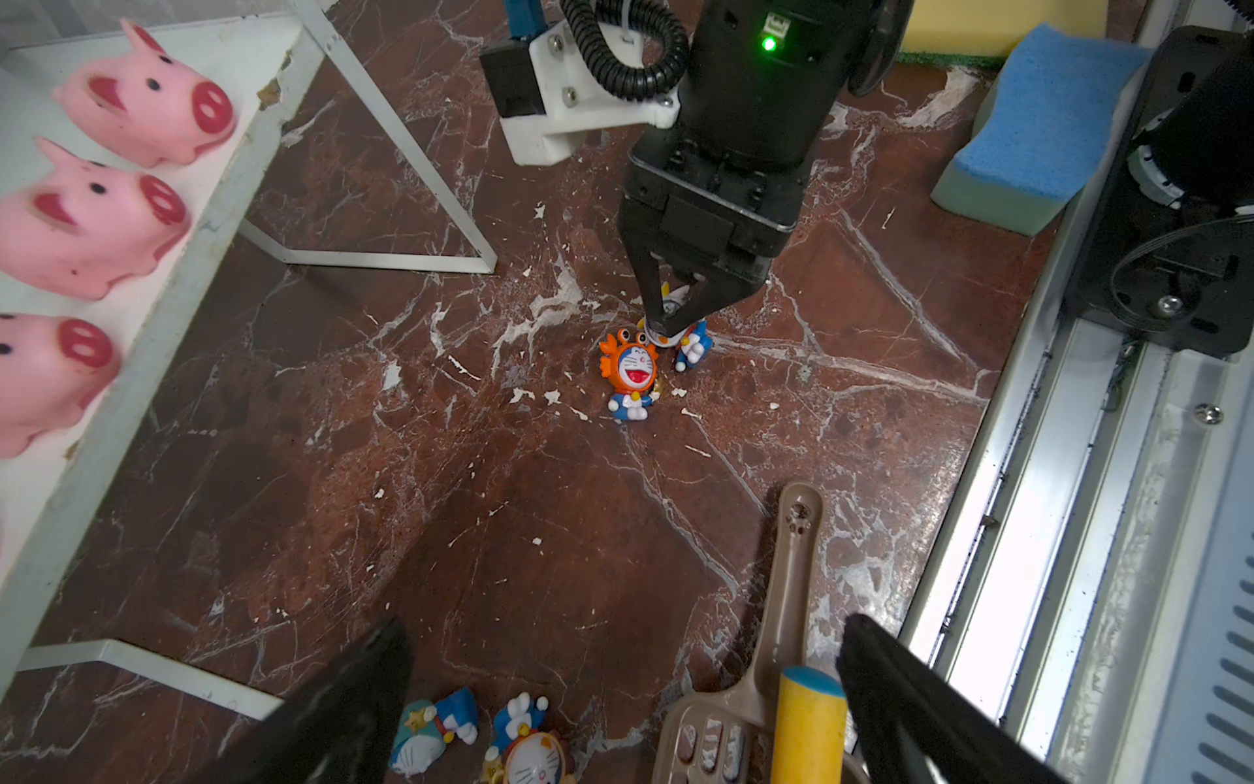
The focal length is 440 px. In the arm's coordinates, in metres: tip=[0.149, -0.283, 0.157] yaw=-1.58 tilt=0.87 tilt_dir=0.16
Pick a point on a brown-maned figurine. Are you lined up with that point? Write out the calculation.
Brown-maned figurine: pixel (533, 753)
Where the gripper would land if lowered vertically: (674, 607)
Gap right in the picture ≈ -0.067 m
Gap up in the picture ≈ -0.058 m
Picture right, in the arm's axes = (cos(yaw), sin(yaw)) = (cos(-1.58), sin(-1.58)) = (-0.009, -1.000)
Picture up, in the arm's axes = (-sin(yaw), cos(yaw)) = (1.000, -0.009)
Move = gap right × picture right + gap up × picture up = -0.067 × (-0.009, -1.000) + (-0.058) × (1.000, -0.009) = (-0.057, 0.068) m
New position = tip + move = (0.149, -0.283) + (-0.057, 0.068) = (0.092, -0.215) m
Length of the move = √((-0.057)² + 0.068²) = 0.089 m
Lined up (within 0.02 m)? 0.089 ≥ 0.02, so no
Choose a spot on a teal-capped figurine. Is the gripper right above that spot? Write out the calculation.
Teal-capped figurine: pixel (423, 737)
Where the gripper would land if lowered vertically: (674, 607)
Gap right in the picture ≈ -0.124 m
Gap up in the picture ≈ -0.054 m
Picture right, in the arm's axes = (cos(yaw), sin(yaw)) = (cos(-1.58), sin(-1.58)) = (-0.009, -1.000)
Picture up, in the arm's axes = (-sin(yaw), cos(yaw)) = (1.000, -0.009)
Move = gap right × picture right + gap up × picture up = -0.124 × (-0.009, -1.000) + (-0.054) × (1.000, -0.009) = (-0.053, 0.124) m
New position = tip + move = (0.149, -0.283) + (-0.053, 0.124) = (0.096, -0.159) m
Length of the move = √((-0.053)² + 0.124²) = 0.135 m
Lined up (within 0.02 m)? 0.135 ≥ 0.02, so no
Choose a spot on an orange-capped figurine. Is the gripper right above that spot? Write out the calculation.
Orange-capped figurine: pixel (631, 370)
Where the gripper would land if lowered vertically: (674, 607)
Gap right in the picture ≈ -0.017 m
Gap up in the picture ≈ 0.116 m
Picture right, in the arm's axes = (cos(yaw), sin(yaw)) = (cos(-1.58), sin(-1.58)) = (-0.009, -1.000)
Picture up, in the arm's axes = (-sin(yaw), cos(yaw)) = (1.000, -0.009)
Move = gap right × picture right + gap up × picture up = -0.017 × (-0.009, -1.000) + 0.116 × (1.000, -0.009) = (0.116, 0.016) m
New position = tip + move = (0.149, -0.283) + (0.116, 0.016) = (0.265, -0.267) m
Length of the move = √(0.116² + 0.016²) = 0.117 m
Lined up (within 0.02 m)? 0.117 ≥ 0.02, so no
